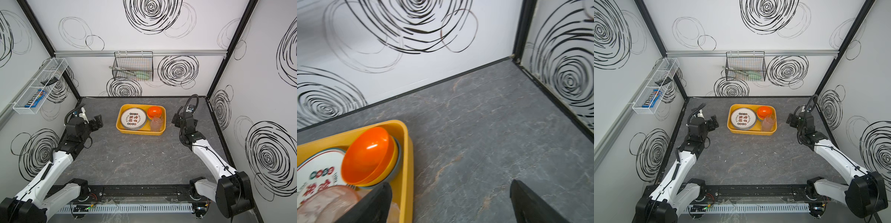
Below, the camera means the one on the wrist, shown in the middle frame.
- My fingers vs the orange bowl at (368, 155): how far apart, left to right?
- About 18.0 centimetres to the left, I think.
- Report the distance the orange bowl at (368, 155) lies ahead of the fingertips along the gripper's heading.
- The orange bowl at (368, 155): 15.9 centimetres.
